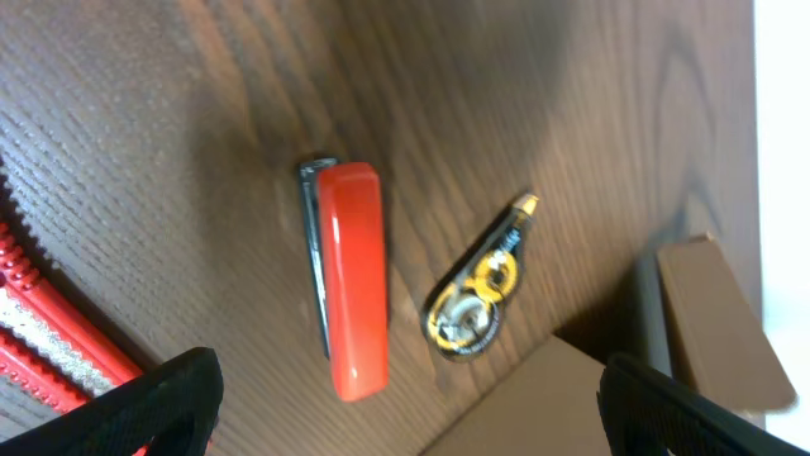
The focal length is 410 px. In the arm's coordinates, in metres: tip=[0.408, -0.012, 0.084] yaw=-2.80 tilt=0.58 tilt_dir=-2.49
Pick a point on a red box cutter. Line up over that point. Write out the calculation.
Red box cutter: pixel (338, 185)
Spot straight below the gripper: (287, 253)
Offset right in the image ≈ 0.008 m
Offset up in the image ≈ 0.035 m
Image right, in the arm's axes = (cos(yaw), sin(yaw)) = (cos(-2.80), sin(-2.80)) = (-0.942, -0.335)
Image up, in the arm's axes = (-sin(yaw), cos(yaw)) = (0.335, -0.942)
Move = offset right × image right + offset up × image up = 0.008 × (-0.942, -0.335) + 0.035 × (0.335, -0.942) = (0.004, -0.036) m
New position = tip + move = (0.408, -0.012) + (0.004, -0.036) = (0.412, -0.048) m
Length of the move = √(0.004² + (-0.036)²) = 0.036 m
Lined up to begin with (within 0.02 m)? 0.036 ≥ 0.02, so no
